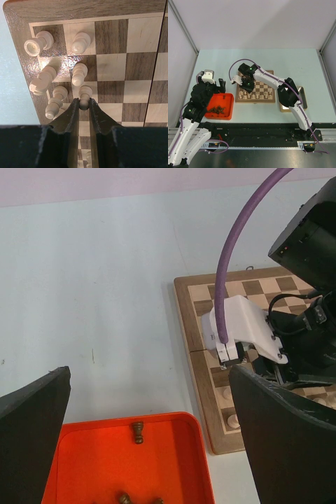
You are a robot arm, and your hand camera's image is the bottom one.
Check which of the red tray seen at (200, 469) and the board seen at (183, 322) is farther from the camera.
the board
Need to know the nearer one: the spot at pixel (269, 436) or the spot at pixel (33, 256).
the spot at pixel (269, 436)
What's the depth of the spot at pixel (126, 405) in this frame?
390mm
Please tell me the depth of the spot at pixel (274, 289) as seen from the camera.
473mm
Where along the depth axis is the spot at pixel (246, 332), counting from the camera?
249mm
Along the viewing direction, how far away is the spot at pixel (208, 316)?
263mm
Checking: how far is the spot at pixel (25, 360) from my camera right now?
412mm
